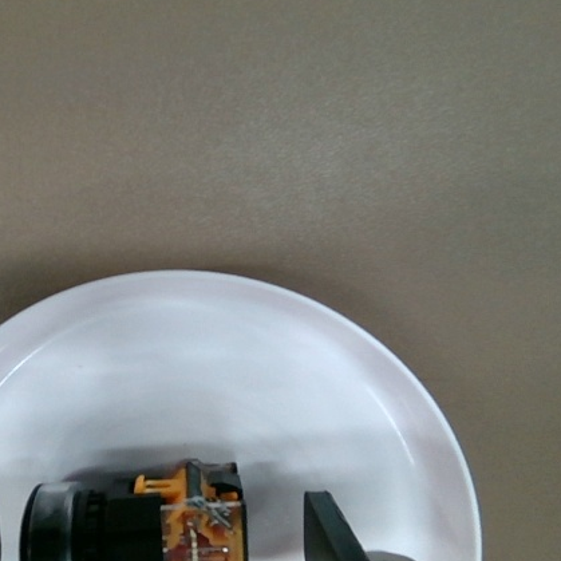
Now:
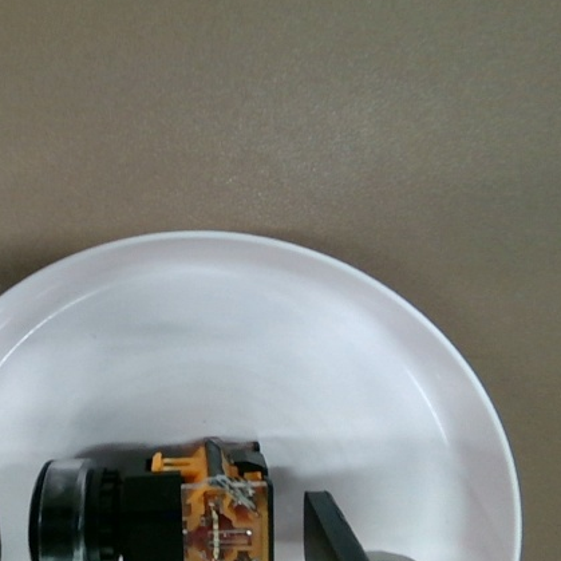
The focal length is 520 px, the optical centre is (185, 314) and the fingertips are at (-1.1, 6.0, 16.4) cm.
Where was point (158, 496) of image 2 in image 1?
[139, 517]
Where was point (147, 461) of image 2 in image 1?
[131, 483]
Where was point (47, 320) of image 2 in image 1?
[38, 350]
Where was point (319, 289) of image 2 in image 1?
[289, 321]
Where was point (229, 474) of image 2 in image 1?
[207, 495]
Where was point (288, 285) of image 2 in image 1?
[262, 318]
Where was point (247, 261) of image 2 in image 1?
[223, 296]
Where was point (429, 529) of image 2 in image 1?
[396, 538]
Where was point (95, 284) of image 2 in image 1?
[83, 317]
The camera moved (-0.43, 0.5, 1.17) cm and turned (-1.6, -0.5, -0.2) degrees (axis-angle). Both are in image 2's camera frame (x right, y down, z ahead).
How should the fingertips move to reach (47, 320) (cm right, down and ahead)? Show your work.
Same point in image 1: (38, 350)
Lens distortion: small
Corrected for the turn = (38, 350) rotated by (1.6, 0.5, 0.2) degrees = (43, 335)
Parallax in y = 335 - 320 = 15 px
Pixels from centre = 335 - 314 = 21 px
Depth = (focal length * move down - pixels from centre * move ahead) / parallax = (520 * 0.5 - 21 * 1.17) / 15 = (260 - 24.57) / 15 = 235.43 / 15 = 15.7 cm
Right of the camera = (x - centre x) * depth / focal length = (47 - 185) * 15.7 / 520 = -4.2 cm
Down from the camera = (y - centre y) * depth / focal length = (320 - 314) * 15.7 / 520 = 0.2 cm
From the fingertips = (right, down, depth) - fingertips = (-4.2, 0.2, 15.7) - (-1.1, 6.0, 16.4) = (-3.1, -5.8, -0.7) cm
Between the fingers? no
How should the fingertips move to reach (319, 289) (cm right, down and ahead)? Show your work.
Same point in image 1: (289, 321)
Lens distortion: small
Corrected for the turn = (289, 321) rotated by (1.6, 0.5, 0.2) degrees = (294, 307)
Parallax in x = 294 - 319 = -25 px
Pixels from centre = 294 - 185 = 109 px
Depth = (focal length * move right - pixels from centre * move ahead) / parallax = (520 * (-0.43) - 109 * 1.17) / (-25) = (-223.6 - 127.53) / (-25) = -351.13 / (-25) = 14.0 cm
Right of the camera = (x - centre x) * depth / focal length = (319 - 185) * 14.0 / 520 = 3.6 cm
Down from the camera = (y - centre y) * depth / focal length = (289 - 314) * 14.0 / 520 = -0.7 cm
From the fingertips = (right, down, depth) - fingertips = (3.6, -0.7, 14.0) - (-1.1, 6.0, 16.4) = (4.7, -6.7, -2.4) cm
Between the fingers? no
